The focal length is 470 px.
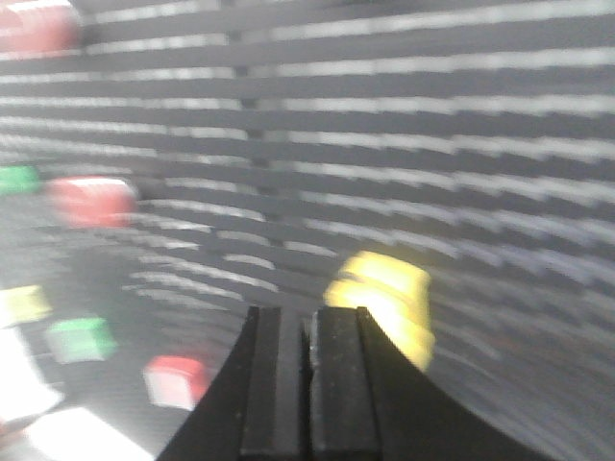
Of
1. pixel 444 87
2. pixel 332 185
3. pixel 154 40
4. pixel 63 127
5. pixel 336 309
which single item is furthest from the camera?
pixel 63 127

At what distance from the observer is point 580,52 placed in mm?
169

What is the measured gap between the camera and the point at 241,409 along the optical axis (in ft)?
0.25

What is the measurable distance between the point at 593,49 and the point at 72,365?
0.60 metres

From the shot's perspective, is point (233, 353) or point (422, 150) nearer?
point (233, 353)

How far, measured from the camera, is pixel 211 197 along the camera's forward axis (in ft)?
1.00

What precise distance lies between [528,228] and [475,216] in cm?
2.2

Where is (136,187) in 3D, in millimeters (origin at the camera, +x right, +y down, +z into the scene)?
(-123, -20, 347)

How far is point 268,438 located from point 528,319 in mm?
178

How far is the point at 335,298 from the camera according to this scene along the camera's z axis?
0.24 metres

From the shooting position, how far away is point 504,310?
0.22 metres

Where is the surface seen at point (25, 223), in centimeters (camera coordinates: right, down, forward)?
(-28.2, 0.8, 48.2)

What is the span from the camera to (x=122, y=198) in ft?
1.08

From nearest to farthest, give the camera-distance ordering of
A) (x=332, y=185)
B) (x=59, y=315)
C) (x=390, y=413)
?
(x=390, y=413)
(x=332, y=185)
(x=59, y=315)

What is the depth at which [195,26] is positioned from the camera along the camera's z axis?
0.26 meters

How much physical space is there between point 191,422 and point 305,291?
0.710ft

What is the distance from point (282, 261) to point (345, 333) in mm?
192

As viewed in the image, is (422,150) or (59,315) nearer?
(422,150)

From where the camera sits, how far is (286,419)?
0.245ft

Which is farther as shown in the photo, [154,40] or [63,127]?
[63,127]

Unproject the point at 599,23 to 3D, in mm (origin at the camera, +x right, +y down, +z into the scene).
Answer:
(100, -66, 163)

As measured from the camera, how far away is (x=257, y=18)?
0.781 feet

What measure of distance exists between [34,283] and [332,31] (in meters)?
0.47
